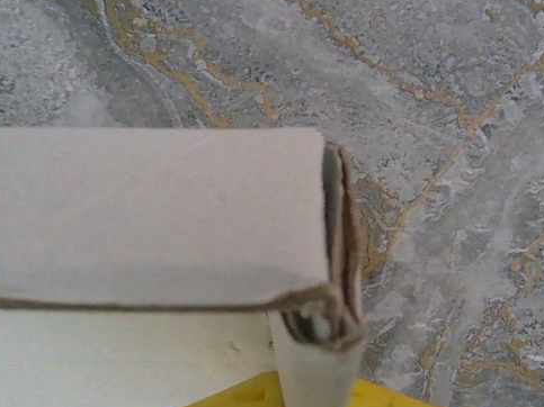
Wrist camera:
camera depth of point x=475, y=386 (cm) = 13.0
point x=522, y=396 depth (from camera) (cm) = 12.8
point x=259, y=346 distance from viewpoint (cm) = 12.2
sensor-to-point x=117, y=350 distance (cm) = 12.1
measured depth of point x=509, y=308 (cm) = 12.8
